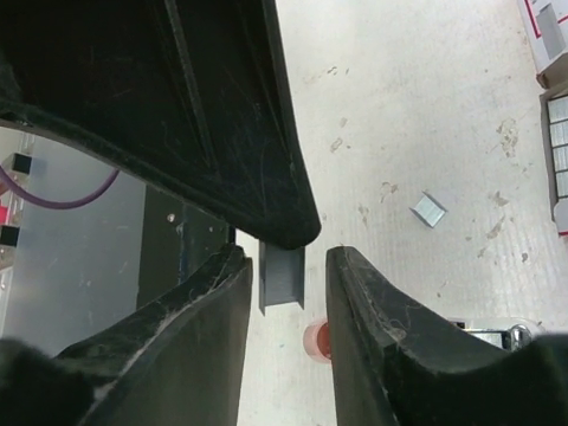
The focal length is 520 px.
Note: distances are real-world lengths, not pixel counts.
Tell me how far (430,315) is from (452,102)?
23.7 cm

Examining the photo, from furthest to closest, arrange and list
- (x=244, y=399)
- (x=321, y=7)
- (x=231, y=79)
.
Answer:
(x=321, y=7) > (x=244, y=399) > (x=231, y=79)

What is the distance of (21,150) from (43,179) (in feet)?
0.449

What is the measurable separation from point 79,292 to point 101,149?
0.533 m

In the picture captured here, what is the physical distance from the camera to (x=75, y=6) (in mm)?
108

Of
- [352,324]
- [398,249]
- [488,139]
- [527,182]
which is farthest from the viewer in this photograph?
[398,249]

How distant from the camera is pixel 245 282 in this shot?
0.135m

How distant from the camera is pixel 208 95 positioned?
0.402 ft

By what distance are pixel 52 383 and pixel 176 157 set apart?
0.087m

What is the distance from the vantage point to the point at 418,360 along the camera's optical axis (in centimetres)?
6.5

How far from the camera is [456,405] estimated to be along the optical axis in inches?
1.85

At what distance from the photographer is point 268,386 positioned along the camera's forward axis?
1.173 ft

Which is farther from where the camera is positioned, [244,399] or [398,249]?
[244,399]

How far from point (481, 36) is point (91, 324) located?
18.51 inches

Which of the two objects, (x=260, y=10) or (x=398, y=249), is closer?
(x=260, y=10)

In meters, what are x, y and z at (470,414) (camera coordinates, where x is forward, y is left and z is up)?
(0.048, -0.017, -0.019)

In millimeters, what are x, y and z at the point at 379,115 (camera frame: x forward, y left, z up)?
(339, -64, 65)

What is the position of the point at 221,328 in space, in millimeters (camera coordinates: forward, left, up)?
(106, 13, -23)

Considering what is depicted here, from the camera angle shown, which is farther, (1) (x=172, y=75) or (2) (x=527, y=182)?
(2) (x=527, y=182)

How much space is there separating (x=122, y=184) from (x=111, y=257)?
84 mm

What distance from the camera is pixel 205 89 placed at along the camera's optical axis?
0.400ft

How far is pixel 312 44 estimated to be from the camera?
40.5cm

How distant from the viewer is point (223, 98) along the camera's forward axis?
12.4cm
